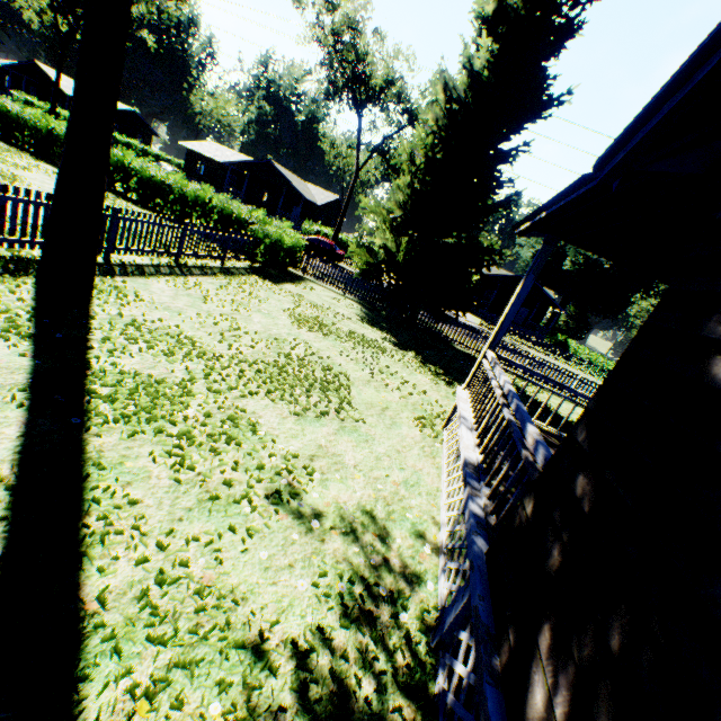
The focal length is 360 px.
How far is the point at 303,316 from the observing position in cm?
1206

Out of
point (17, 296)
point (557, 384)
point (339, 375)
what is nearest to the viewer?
point (17, 296)

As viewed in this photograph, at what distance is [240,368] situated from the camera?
22.1 ft

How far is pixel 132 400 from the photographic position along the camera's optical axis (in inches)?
189

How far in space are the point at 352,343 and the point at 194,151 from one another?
51731mm

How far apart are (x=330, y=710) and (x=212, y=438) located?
3087 mm

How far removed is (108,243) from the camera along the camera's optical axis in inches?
358

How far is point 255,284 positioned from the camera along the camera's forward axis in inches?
529

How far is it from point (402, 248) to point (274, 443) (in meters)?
11.1

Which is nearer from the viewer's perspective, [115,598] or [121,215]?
[115,598]

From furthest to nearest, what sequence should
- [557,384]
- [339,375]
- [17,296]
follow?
1. [339,375]
2. [557,384]
3. [17,296]

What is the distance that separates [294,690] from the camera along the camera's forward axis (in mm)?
2631

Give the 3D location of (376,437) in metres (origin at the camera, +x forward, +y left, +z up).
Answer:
(6.58, -0.30, -1.41)

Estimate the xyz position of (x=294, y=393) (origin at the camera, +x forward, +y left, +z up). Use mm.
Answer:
(6730, 1230, -620)

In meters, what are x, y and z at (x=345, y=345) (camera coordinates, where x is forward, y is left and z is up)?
(11.02, 0.47, 0.47)

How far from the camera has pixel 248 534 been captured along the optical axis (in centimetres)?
365

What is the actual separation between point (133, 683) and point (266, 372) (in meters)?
5.18

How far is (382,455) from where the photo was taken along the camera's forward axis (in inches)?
240

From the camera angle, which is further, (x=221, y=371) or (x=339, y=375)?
(x=339, y=375)

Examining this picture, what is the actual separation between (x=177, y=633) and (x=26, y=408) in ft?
10.1

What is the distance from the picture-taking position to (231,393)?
19.5 feet

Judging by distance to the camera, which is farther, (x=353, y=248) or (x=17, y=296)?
(x=353, y=248)

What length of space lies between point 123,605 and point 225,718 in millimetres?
1084
